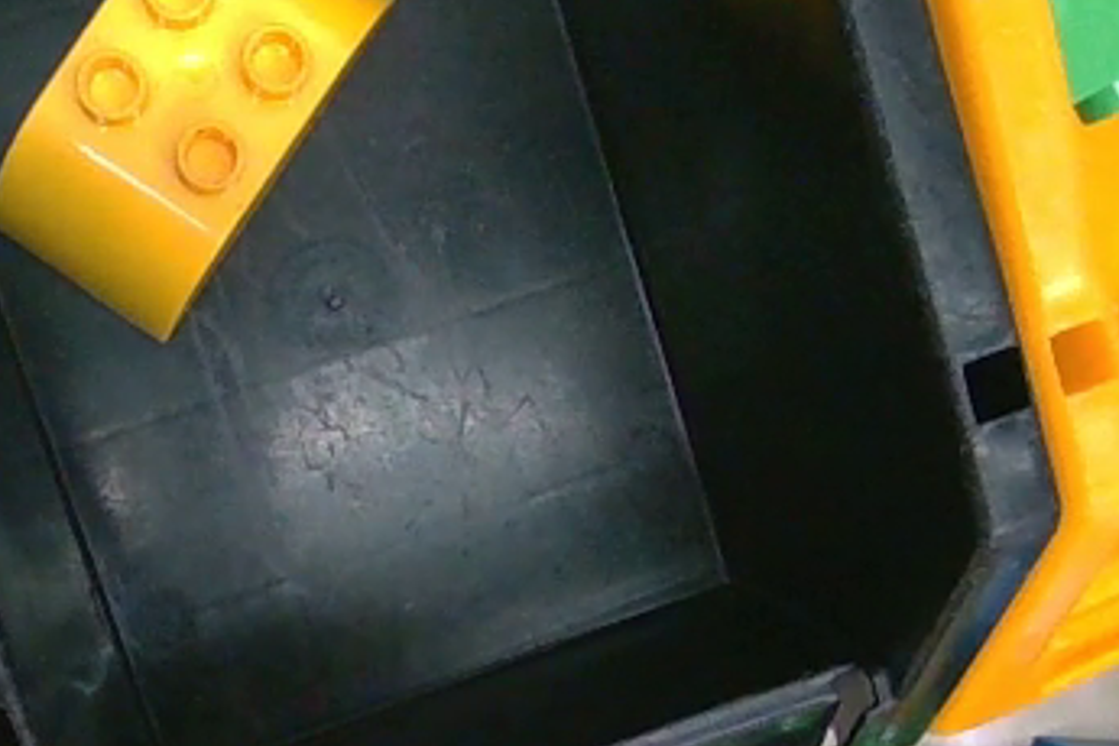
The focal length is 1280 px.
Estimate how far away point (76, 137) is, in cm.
17.5
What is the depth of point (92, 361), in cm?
19.7
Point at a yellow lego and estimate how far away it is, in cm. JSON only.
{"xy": [231, 27], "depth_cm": 17.6}
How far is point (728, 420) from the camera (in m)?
0.194
